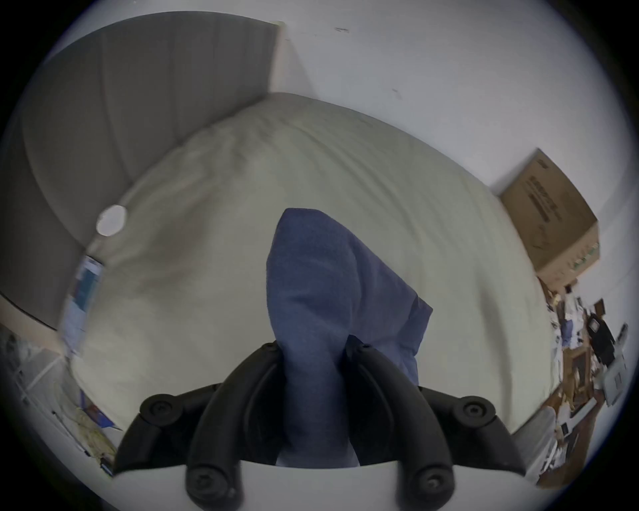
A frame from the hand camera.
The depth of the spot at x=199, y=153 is 12.3 inches.
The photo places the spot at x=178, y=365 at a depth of 5.6 inches.
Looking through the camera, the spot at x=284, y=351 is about 3.5 inches away.
